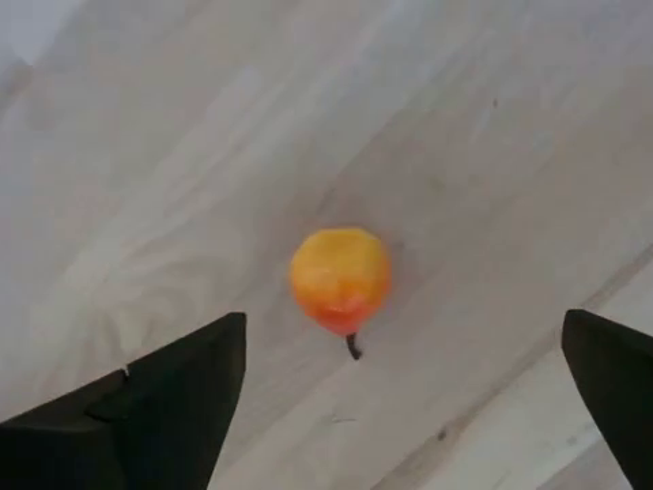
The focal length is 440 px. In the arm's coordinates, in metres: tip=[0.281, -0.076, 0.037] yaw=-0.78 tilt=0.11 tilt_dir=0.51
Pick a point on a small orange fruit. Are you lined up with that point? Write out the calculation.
Small orange fruit: pixel (340, 278)
Spot straight below the gripper: (392, 288)
Error right in the picture ~ -0.016 m
Error up in the picture ~ 0.006 m
Picture right, in the arm's axes = (cos(yaw), sin(yaw)) = (cos(-0.78), sin(-0.78)) = (0.711, -0.703)
Picture up, in the arm's axes = (-sin(yaw), cos(yaw)) = (0.703, 0.711)
Move = error right * picture right + error up * picture up = -0.016 * (0.711, -0.703) + 0.006 * (0.703, 0.711) = (-0.007, 0.016) m
Target = tip + move = (0.281, -0.076) + (-0.007, 0.016) = (0.274, -0.060) m
Length of the move = sqrt((-0.007)**2 + 0.016**2) = 0.017 m
Lined up (within 0.02 m)? 0.017 < 0.02, so yes
